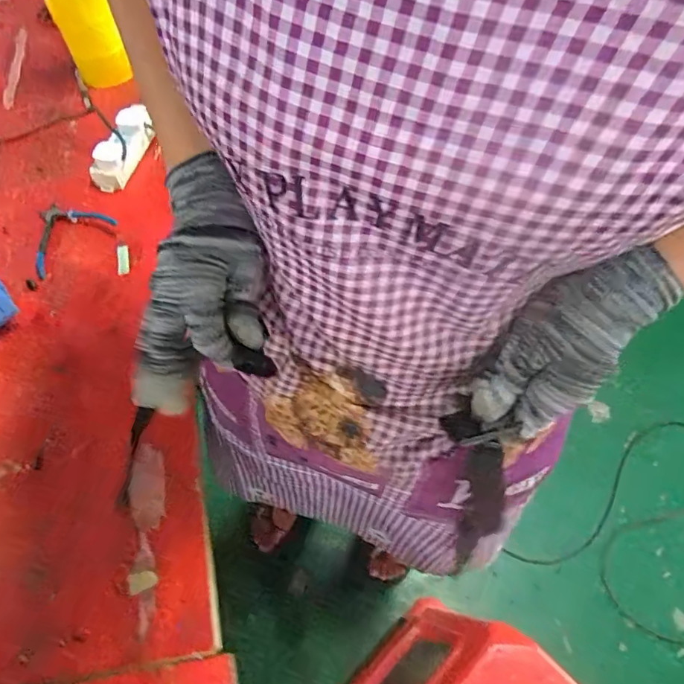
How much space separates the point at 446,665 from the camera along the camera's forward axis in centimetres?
68.0

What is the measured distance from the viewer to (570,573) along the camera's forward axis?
1.230 metres

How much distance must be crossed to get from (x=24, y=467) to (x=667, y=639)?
1.360 m

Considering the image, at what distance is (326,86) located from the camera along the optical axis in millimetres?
197

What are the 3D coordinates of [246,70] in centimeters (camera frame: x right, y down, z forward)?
(-4.1, -11.3, 20.5)

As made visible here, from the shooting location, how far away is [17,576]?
18.29 inches

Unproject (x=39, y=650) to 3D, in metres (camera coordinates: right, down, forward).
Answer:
(-0.297, 0.302, 0.440)

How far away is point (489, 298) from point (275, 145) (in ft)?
0.443

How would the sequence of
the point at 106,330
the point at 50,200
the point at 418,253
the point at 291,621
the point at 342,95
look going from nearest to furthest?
the point at 342,95, the point at 418,253, the point at 106,330, the point at 50,200, the point at 291,621

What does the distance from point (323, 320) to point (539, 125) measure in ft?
0.518

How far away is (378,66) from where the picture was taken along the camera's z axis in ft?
0.617

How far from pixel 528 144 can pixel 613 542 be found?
1334mm

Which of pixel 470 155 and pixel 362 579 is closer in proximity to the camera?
pixel 470 155

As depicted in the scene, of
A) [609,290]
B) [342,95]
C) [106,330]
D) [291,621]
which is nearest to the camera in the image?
[342,95]

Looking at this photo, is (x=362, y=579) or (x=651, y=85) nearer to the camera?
(x=651, y=85)

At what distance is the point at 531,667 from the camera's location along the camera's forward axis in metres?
0.650

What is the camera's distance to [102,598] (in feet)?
1.562

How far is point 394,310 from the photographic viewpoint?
28.5 centimetres

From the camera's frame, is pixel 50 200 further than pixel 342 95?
Yes

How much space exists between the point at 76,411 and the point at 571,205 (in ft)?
1.838

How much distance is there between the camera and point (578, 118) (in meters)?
0.183

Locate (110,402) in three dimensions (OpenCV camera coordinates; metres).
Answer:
(-0.288, 0.075, 0.575)

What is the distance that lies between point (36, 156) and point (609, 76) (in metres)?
0.930
